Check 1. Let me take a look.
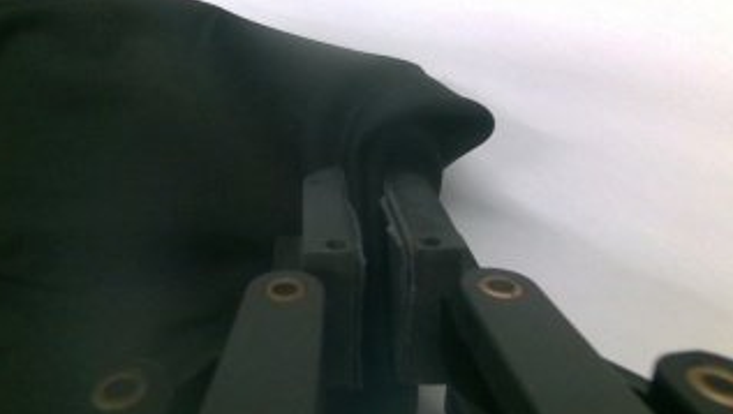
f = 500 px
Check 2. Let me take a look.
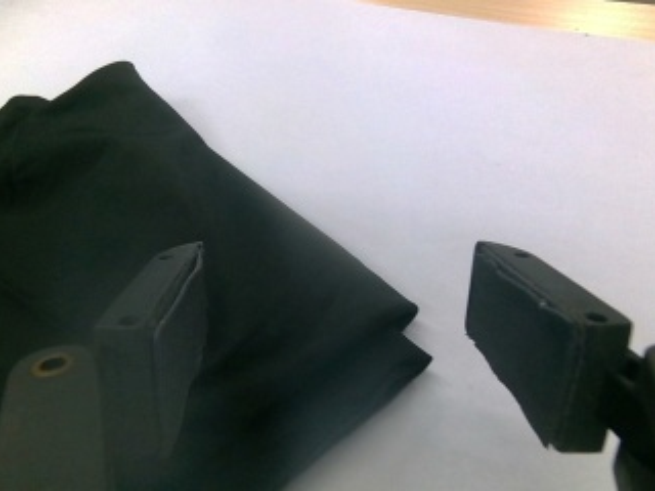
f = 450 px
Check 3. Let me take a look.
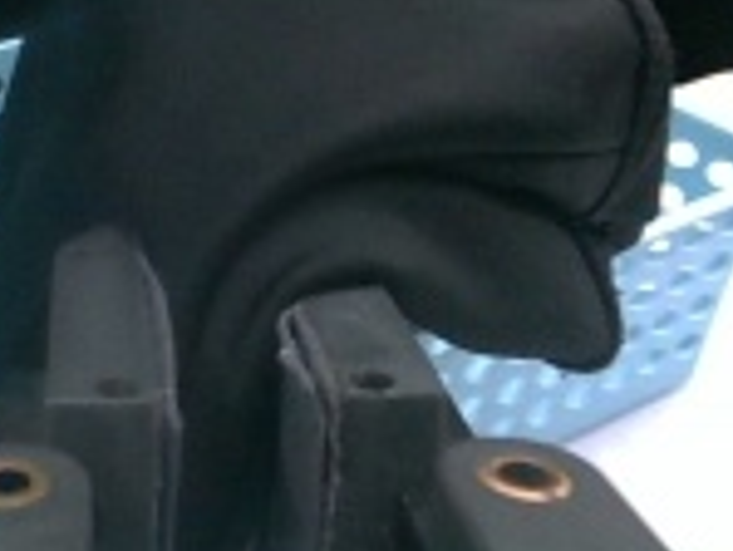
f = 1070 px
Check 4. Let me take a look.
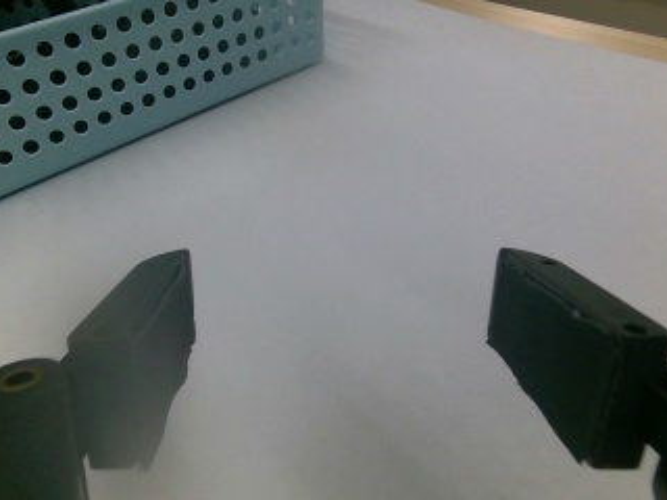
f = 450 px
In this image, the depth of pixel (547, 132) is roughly 0.275 m.
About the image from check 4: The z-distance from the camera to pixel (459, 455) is 0.147 m.
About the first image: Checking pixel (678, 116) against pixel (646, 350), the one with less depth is pixel (646, 350).
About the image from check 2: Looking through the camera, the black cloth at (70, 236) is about 0.173 m away.
